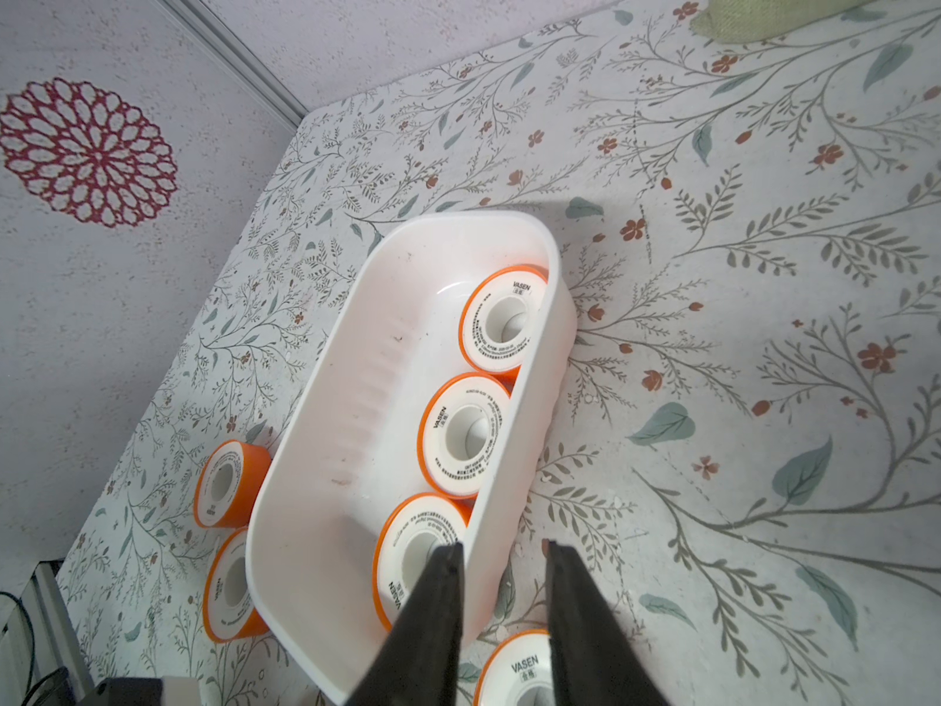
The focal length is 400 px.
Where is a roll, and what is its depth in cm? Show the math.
Pixel: (427, 523)
Endpoints: (373, 593), (448, 499)
Span in the image = sqrt((448 - 373)^2 + (593 - 499)^2) = 120 px
Actual span: about 6.7 cm
Distance = focal length * actual span / span in the image = 400 * 6.7 / 120 = 22.3 cm
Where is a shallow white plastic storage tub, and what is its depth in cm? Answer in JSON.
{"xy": [344, 472], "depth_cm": 29.6}
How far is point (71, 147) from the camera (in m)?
0.52
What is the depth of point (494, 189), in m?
0.36
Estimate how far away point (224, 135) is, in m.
0.65
